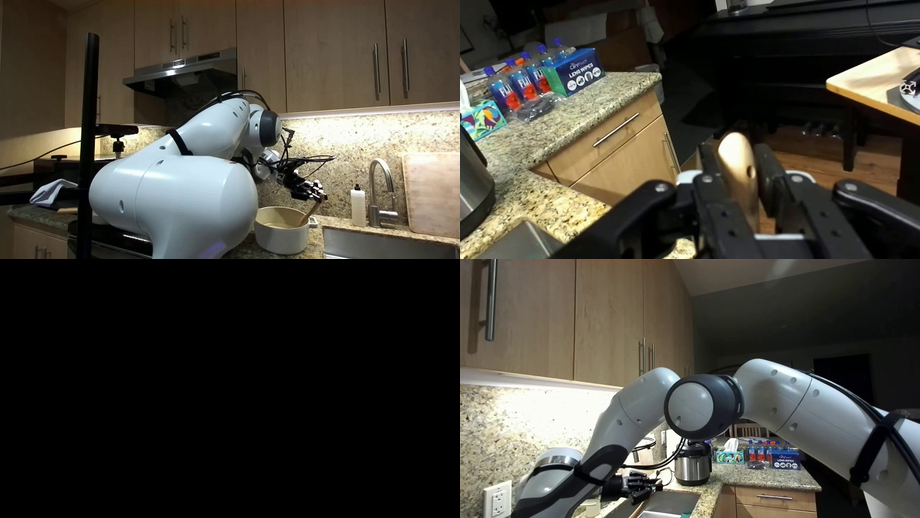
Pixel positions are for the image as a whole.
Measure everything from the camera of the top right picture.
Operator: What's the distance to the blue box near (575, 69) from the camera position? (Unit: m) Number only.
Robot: 1.15
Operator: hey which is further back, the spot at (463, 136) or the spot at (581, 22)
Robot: spot at (581, 22)
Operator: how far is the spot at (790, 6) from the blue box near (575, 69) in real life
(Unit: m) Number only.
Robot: 1.15
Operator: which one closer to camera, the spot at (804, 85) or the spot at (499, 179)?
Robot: spot at (499, 179)
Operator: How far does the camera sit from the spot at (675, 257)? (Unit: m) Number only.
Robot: 0.43
